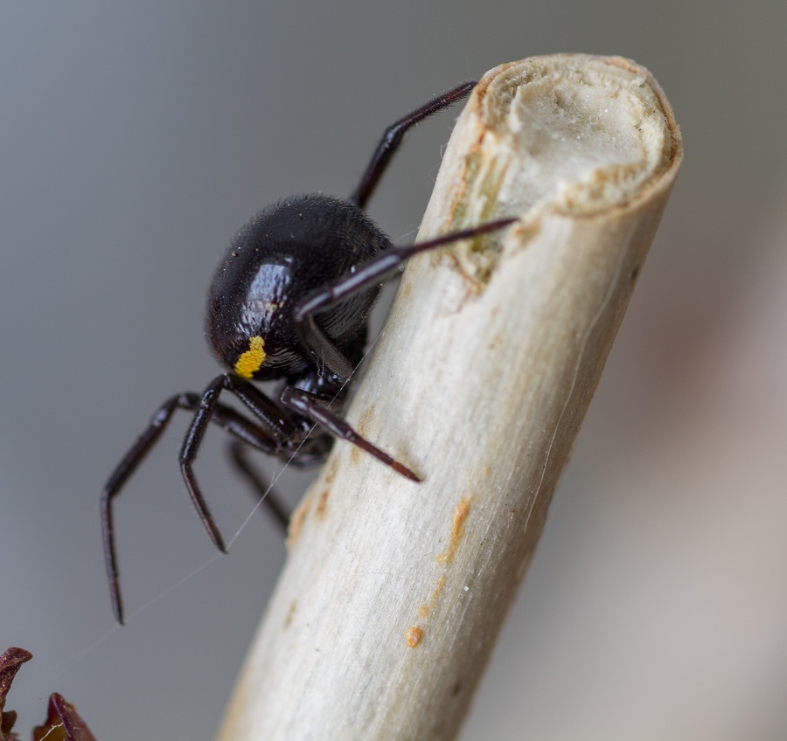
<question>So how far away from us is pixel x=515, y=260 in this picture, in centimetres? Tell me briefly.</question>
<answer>The z-distance from the camera to pixel x=515, y=260 is 2.8 centimetres.</answer>
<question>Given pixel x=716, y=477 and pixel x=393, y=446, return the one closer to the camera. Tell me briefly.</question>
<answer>Of pixel x=716, y=477 and pixel x=393, y=446, the shallower in depth is pixel x=393, y=446.</answer>
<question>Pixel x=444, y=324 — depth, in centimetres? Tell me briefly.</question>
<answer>The z-distance from the camera to pixel x=444, y=324 is 2.9 centimetres.</answer>
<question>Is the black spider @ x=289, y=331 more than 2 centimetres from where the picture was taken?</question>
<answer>yes</answer>
